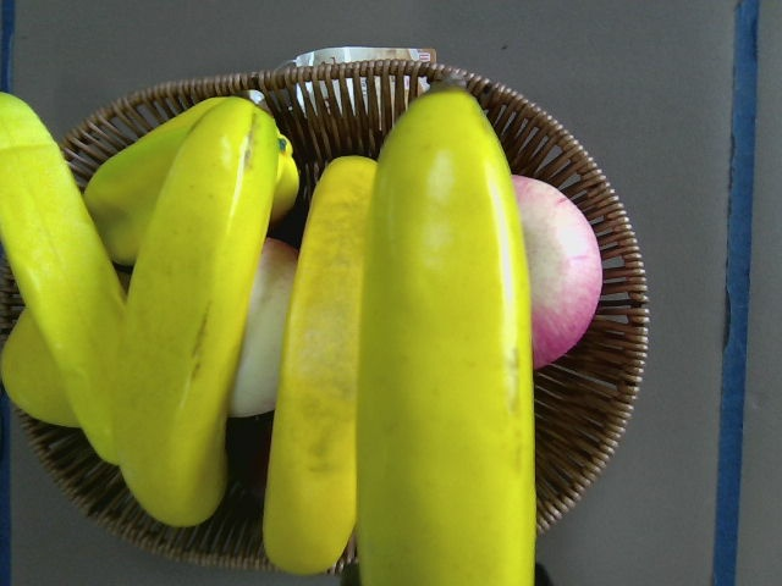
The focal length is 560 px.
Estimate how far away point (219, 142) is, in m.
0.200
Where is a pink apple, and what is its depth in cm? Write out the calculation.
Location: (563, 253)
Endpoints: (553, 186), (571, 346)
Apparent size = √((571 − 553)² + (346 − 186)²) = 161 px
Physical size ≈ 6.0 cm
Distance from the camera = focal length × physical size / apparent size = 560 × 6.0 / 161 = 20.9 cm
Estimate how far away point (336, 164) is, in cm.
24.9
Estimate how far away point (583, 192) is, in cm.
24.1
